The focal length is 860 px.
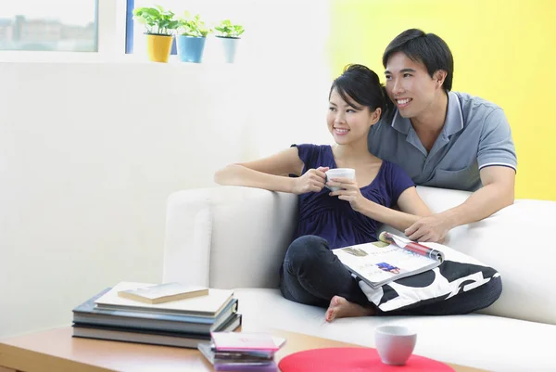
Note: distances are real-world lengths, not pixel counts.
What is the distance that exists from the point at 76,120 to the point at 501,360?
1779 millimetres

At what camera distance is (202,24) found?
12.6 feet

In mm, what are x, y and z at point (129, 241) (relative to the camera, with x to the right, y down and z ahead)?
(-586, 219, 3398)

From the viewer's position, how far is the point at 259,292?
2439 mm

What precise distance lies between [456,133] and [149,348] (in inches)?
59.7

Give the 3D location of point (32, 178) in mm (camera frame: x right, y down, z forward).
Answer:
(-844, -26, 2967)

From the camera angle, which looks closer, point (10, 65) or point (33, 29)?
point (10, 65)

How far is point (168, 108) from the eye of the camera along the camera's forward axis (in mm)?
3510

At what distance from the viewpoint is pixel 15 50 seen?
329cm

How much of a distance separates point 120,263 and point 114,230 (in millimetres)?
147

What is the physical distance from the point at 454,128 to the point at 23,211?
4.86 ft

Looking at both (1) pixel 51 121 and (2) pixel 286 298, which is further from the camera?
(1) pixel 51 121

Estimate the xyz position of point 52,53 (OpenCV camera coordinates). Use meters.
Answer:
(-0.89, -0.52, 3.41)

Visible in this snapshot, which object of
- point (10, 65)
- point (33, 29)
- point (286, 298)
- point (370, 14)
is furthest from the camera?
point (370, 14)

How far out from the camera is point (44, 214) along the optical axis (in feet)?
9.94

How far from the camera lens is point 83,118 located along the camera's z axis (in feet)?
10.3

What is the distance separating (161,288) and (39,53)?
72.3 inches

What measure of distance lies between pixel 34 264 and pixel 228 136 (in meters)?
1.19

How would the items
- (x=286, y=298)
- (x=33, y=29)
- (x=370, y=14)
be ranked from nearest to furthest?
(x=286, y=298)
(x=33, y=29)
(x=370, y=14)

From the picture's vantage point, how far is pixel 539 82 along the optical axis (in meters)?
3.66

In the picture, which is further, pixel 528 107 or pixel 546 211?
pixel 528 107

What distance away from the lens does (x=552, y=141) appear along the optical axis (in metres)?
3.66

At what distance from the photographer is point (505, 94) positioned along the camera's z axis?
12.3 feet
